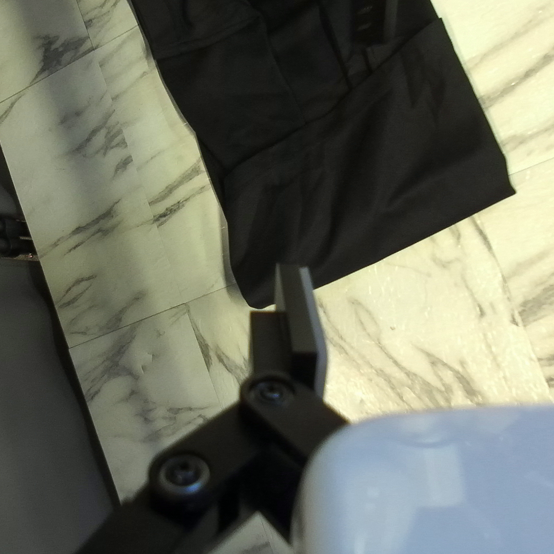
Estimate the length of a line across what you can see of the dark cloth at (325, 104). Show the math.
Actual span ≈ 25.9 cm
Edge pixels: (201, 151), (456, 56)
Span in pixels = √((456 − 201)² + (151 − 56)²) = 272 px
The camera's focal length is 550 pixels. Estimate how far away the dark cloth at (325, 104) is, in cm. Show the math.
Depth = focal length × actual span ÷ span in pixels = 550 × 25.9 ÷ 272 = 52.4 cm
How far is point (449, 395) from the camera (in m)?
0.53
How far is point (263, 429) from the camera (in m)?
0.10
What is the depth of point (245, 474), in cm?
9.6
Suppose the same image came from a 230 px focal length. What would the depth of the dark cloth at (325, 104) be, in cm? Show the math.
Depth = focal length × actual span ÷ span in pixels = 230 × 25.9 ÷ 272 = 21.9 cm
